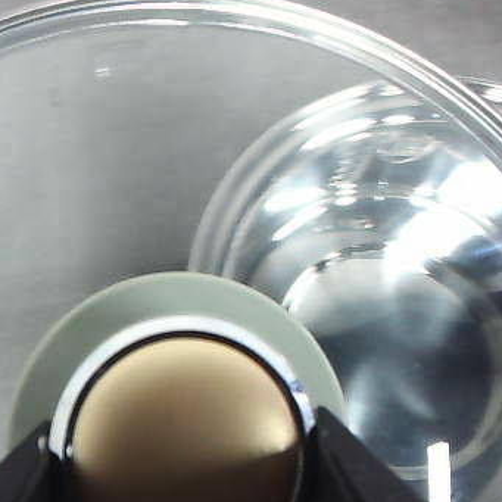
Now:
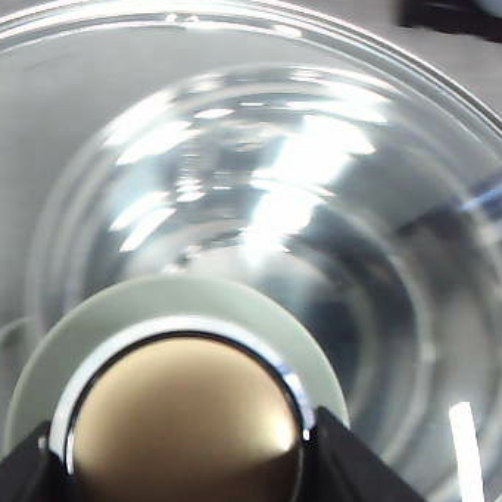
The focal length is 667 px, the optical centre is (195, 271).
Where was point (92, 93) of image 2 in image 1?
[239, 90]
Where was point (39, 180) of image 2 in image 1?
[178, 171]
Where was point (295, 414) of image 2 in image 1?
moved
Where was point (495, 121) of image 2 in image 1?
out of view
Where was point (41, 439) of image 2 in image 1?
on the gripper
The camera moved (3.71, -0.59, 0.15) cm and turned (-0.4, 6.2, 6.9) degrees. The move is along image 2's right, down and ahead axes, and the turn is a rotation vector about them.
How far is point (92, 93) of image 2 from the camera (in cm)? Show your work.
Same point in image 1: (239, 90)
Lens distortion: small
Corrected for the turn = (239, 90) rotated by (0.4, -6.2, -6.9) degrees = (145, 85)
Parallax in x = 145 − 92 = 53 px
Pixels from centre = 145 − 195 = -50 px
Depth = (focal length × move right − pixels from centre × move ahead) ÷ parallax = (667 × 3.71 − (-50) × 0.15) ÷ 53 = (2474.57 − (-7.5)) ÷ 53 = 2482.07 ÷ 53 = 46.8 cm
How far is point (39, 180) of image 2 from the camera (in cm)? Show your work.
Same point in image 1: (178, 171)
Lens distortion: small
Corrected for the turn = (178, 171) rotated by (0.4, -6.2, -6.9) degrees = (93, 172)
Parallax in x = 93 − 39 = 54 px
Pixels from centre = 93 − 195 = -102 px
Depth = (focal length × move right − pixels from centre × move ahead) ÷ parallax = (667 × 3.71 − (-102) × 0.15) ÷ 54 = (2474.57 − (-15.3)) ÷ 54 = 2489.87 ÷ 54 = 46.1 cm
